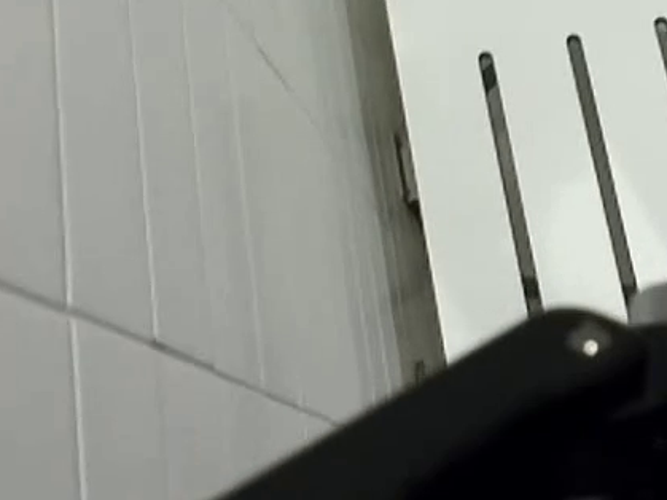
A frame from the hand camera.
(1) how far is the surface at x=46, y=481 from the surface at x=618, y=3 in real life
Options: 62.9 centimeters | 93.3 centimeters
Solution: 93.3 centimeters
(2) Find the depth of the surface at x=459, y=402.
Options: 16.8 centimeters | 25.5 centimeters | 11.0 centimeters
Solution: 11.0 centimeters
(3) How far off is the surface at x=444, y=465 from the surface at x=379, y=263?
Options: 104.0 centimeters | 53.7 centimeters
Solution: 104.0 centimeters
